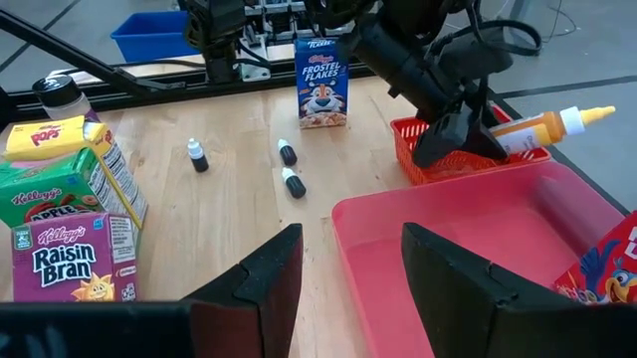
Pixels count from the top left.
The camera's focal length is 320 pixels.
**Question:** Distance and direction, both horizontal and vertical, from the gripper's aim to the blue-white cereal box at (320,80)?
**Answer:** 1.0 cm left; 3.0 cm up.

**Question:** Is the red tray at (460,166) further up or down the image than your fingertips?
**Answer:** Up.

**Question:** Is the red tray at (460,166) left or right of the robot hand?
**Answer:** Right.

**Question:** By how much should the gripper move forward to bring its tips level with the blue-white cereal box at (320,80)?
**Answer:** 36.8 cm.

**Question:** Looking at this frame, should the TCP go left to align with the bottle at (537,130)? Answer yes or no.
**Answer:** No.

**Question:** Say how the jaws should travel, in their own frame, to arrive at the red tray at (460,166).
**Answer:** 16.7 cm right; 7.1 cm down; 29.2 cm forward.

